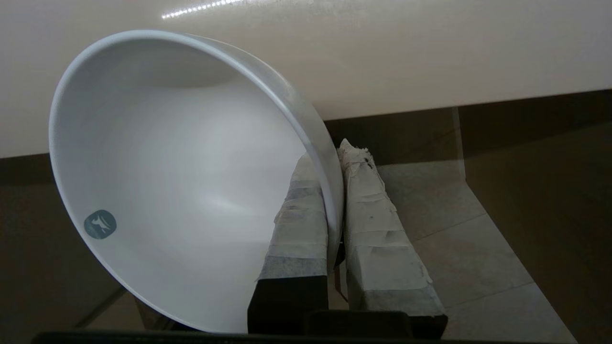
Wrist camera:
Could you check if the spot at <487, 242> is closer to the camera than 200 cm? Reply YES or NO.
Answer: YES
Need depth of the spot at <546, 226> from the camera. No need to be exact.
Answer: 47 cm
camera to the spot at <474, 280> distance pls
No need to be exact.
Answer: 121 cm
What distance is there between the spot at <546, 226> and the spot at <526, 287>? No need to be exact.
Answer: 92 cm
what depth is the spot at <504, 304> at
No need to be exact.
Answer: 121 cm
